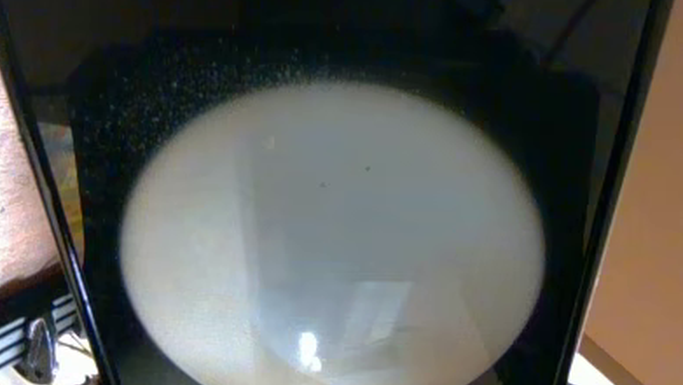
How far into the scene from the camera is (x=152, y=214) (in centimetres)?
7.0

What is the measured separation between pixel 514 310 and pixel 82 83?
6.0 cm

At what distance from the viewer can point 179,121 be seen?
0.07 metres

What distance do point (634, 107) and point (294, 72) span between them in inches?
1.50

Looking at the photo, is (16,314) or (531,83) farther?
(16,314)

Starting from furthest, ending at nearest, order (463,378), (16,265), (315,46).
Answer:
1. (16,265)
2. (463,378)
3. (315,46)

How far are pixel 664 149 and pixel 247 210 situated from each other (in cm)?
80.1

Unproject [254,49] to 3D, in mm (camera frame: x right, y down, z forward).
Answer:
(-9, -15, 61)

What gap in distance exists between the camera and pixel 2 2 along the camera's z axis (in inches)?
2.30

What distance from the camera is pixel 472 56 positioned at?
6.1 cm

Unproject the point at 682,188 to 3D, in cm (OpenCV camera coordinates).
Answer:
(44.9, -0.6, 74.0)

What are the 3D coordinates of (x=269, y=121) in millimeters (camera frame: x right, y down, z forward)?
(-8, -8, 65)

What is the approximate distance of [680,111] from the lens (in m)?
0.72

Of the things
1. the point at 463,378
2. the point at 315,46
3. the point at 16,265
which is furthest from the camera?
the point at 16,265

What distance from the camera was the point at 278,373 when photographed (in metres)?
0.08

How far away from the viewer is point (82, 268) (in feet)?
0.24

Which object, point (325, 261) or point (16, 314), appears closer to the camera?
point (325, 261)

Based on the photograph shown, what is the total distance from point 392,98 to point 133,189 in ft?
0.11

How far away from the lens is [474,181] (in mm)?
67

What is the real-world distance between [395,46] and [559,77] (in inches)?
0.72

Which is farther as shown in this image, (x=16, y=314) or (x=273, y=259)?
(x=16, y=314)

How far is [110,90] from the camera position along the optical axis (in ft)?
0.21
